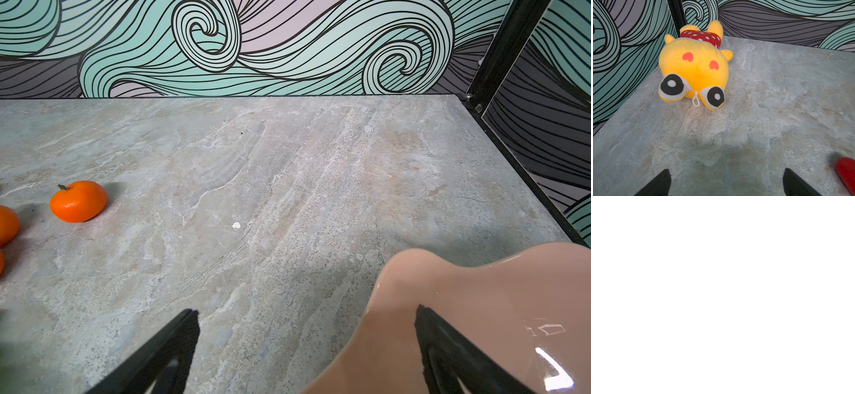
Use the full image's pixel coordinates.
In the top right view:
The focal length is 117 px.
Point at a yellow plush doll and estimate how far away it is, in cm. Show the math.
Location: (694, 72)
Endpoints: (660, 55), (728, 67)
Apparent size = sqrt((728 - 660)^2 + (67 - 55)^2) = 69 px
Physical size: about 10.5 cm
Depth = focal length * physical size / apparent size = 117 * 10.5 / 69 = 17.8 cm
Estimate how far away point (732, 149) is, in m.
0.171
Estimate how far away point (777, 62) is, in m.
0.293
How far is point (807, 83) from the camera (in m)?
0.246
